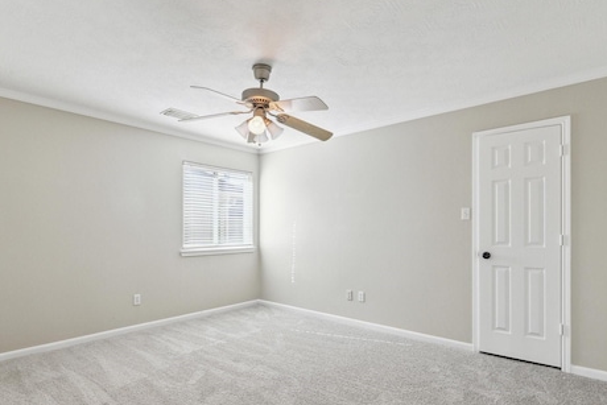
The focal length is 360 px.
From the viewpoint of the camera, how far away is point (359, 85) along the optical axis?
3.29 m

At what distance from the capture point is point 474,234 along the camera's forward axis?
142 inches

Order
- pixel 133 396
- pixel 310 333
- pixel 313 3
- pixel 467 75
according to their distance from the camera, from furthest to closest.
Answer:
pixel 310 333
pixel 467 75
pixel 133 396
pixel 313 3

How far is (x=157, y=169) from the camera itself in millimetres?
4509

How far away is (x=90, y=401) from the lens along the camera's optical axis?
243 centimetres

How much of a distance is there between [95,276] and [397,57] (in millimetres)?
3680

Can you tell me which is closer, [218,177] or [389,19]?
[389,19]

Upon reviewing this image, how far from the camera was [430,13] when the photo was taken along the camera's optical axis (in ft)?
7.38

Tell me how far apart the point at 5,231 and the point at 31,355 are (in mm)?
1201

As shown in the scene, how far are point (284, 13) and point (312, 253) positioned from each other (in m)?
3.33

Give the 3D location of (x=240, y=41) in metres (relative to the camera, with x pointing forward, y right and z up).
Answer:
(2.54, -0.43, 1.08)

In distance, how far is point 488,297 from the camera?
3.48m

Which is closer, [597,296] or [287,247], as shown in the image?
[597,296]

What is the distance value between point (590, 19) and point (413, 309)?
288 centimetres

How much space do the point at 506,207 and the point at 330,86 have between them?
199 cm

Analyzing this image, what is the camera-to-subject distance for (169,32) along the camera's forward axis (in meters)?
2.42

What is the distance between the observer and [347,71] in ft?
9.93

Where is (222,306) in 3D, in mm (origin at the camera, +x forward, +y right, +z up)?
(5054, -1165, -1506)

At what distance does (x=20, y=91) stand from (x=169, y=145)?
1.58m

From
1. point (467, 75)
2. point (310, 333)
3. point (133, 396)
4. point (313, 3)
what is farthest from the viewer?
point (310, 333)

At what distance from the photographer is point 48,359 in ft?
10.5

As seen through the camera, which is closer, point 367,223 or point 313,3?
point 313,3

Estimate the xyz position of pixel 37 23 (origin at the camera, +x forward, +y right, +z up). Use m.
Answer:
(2.31, -1.65, 1.10)
